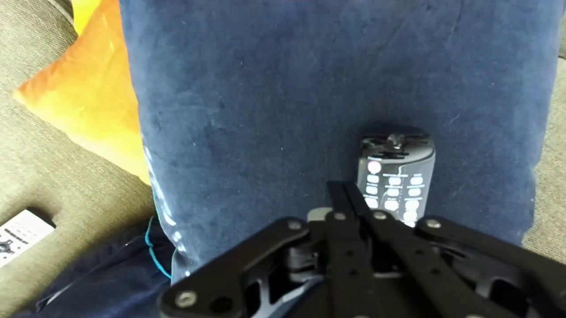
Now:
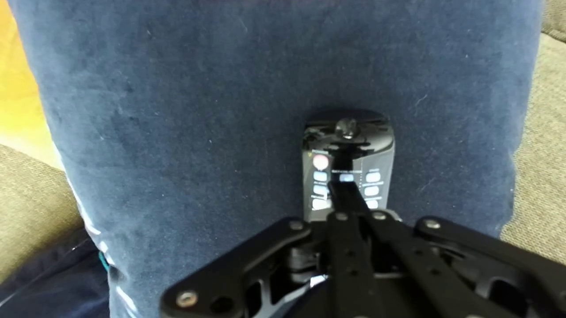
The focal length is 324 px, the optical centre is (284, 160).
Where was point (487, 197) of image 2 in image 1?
[510, 204]
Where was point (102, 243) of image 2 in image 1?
[177, 233]
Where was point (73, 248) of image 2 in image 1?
[126, 244]
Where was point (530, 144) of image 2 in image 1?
[550, 161]
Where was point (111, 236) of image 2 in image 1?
[187, 226]
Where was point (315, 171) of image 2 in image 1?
[369, 174]
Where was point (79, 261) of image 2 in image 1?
[131, 256]
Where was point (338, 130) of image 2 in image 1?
[388, 141]
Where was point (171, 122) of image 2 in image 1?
[252, 132]
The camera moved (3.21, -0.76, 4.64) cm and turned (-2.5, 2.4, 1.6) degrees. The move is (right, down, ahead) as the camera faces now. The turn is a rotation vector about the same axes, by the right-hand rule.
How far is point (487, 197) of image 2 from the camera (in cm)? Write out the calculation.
In image 1: (510, 204)
Lens distortion: small
With the camera's turn undone = (510, 204) rotated by (2.5, -2.4, -1.6) degrees = (490, 183)
Disparity in y = 183 - 197 = -14 px
Pixels from centre = 183 - 160 = 23 px
Depth = (focal length * move down - pixels from centre * move ahead) / disparity = (324 * (-0.76) - 23 * 4.64) / (-14) = (-246.24 - 106.72) / (-14) = -352.96 / (-14) = 25.2 cm
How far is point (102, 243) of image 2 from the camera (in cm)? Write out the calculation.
In image 1: (177, 233)
Lens distortion: small
With the camera's turn undone = (177, 233) rotated by (2.5, -2.4, -1.6) degrees = (165, 222)
Disparity in x = 165 - 102 = 63 px
Pixels from centre = 165 - 284 = -119 px
Depth = (focal length * move right - pixels from centre * move ahead) / disparity = (324 * 3.21 - (-119) * 4.64) / 63 = (1040.04 - (-552.16)) / 63 = 1592.2 / 63 = 25.3 cm
